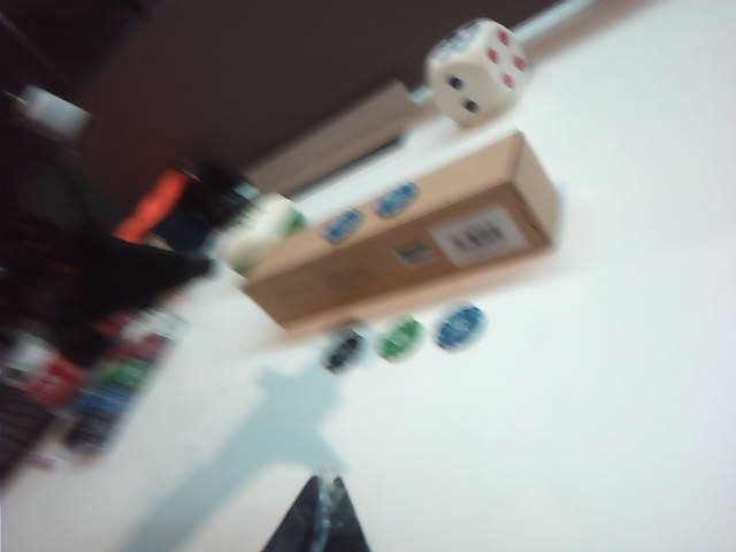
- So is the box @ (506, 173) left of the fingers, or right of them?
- Right
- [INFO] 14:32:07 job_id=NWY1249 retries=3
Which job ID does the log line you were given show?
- NWY1249
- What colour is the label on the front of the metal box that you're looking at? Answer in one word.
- White, but the box is cardboard.
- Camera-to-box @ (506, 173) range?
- 343 mm
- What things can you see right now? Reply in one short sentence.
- I can see a long cardboard box, several poker chips, a large die and some blurry clutter on a white surface.
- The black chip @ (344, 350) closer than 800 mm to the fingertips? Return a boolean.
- True
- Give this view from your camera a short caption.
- Poker chips and cardboard box, blurred
